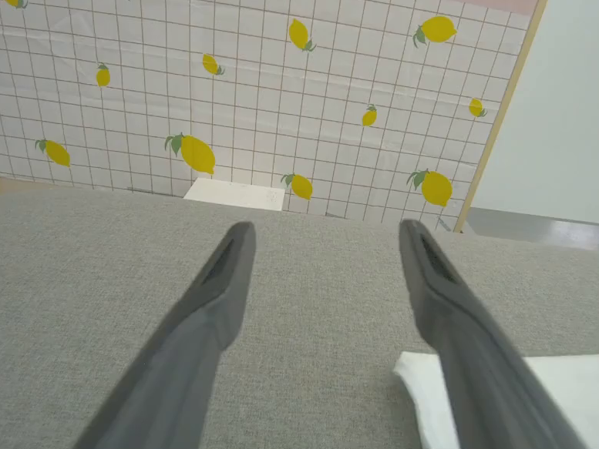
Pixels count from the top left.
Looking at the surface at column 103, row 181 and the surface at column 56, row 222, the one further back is the surface at column 103, row 181.
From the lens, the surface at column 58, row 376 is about 8.9 inches away.
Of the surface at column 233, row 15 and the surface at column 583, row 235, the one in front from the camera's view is the surface at column 233, row 15.
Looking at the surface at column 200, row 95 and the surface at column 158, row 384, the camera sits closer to the surface at column 158, row 384.
